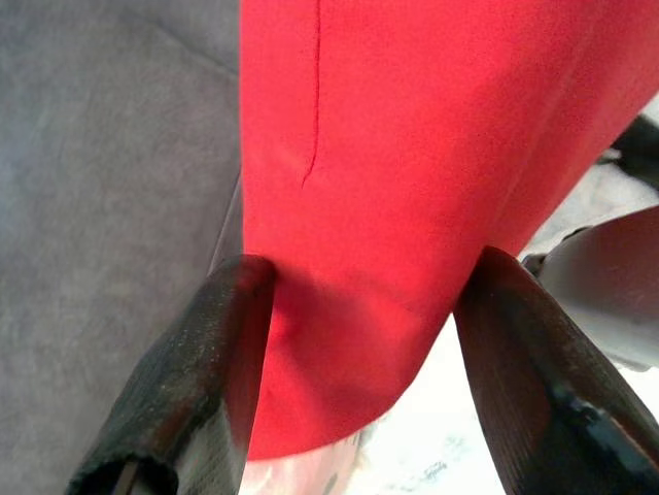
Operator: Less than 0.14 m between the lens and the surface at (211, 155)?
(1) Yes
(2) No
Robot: (2) No
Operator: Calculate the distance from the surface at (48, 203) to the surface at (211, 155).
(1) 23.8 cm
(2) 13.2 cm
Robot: (2) 13.2 cm
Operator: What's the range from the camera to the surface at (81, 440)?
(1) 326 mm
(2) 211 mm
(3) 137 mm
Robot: (1) 326 mm
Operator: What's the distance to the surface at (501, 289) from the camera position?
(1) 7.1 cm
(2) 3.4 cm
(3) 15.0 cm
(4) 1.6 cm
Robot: (1) 7.1 cm
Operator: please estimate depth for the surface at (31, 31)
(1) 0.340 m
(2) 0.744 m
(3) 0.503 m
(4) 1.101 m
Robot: (1) 0.340 m
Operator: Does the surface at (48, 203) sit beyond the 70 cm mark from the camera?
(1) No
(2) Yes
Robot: (1) No
